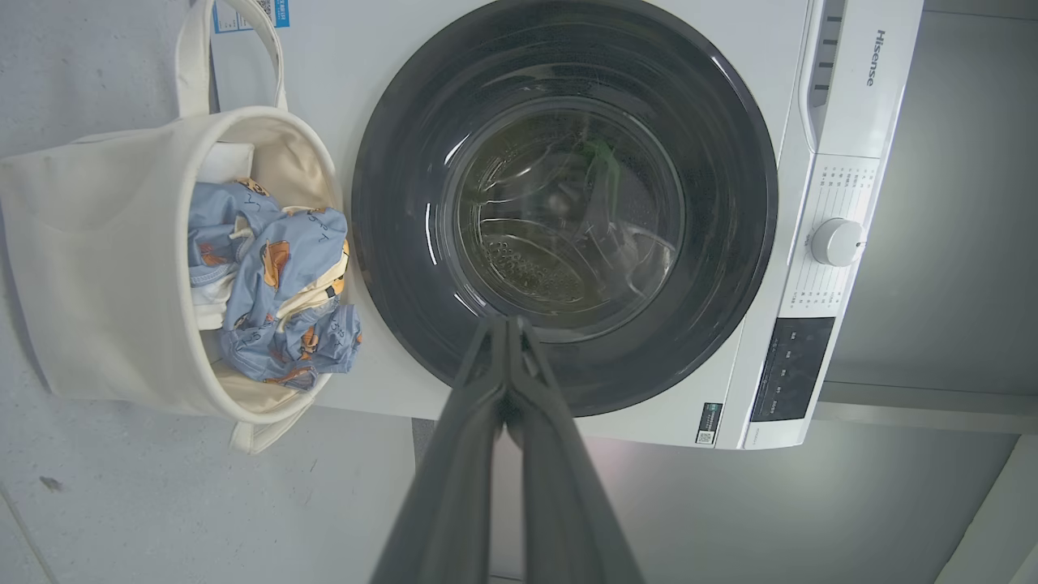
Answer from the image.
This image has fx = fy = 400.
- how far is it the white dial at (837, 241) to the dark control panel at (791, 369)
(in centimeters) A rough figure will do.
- Approximately 19 centimeters.
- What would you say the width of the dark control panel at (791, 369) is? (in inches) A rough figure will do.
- Around 3 inches across.
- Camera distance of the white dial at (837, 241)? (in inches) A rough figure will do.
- 18 inches from the camera.
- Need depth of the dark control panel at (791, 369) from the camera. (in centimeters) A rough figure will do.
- It's roughly 54 centimeters from the lens.
